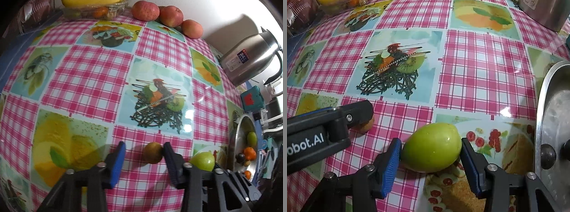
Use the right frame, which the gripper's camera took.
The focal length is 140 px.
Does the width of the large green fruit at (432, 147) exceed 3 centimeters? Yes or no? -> yes
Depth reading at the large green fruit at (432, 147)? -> 9.4 centimeters
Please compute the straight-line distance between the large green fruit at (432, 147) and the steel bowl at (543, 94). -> 11.5 centimeters
